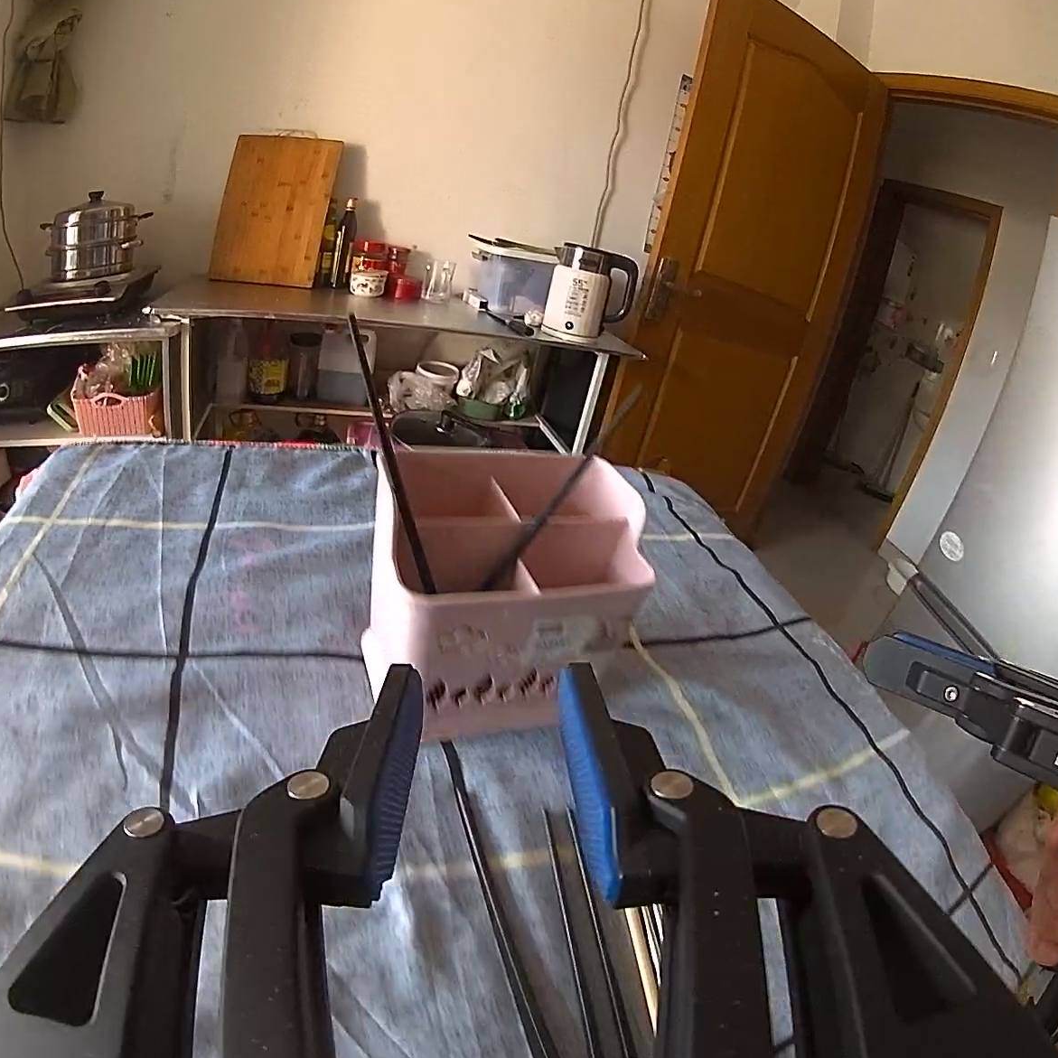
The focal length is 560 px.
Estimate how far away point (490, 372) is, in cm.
160.3
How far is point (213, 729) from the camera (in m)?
0.275
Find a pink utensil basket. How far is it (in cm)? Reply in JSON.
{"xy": [489, 655], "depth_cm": 29.3}
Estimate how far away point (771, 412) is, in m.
1.709
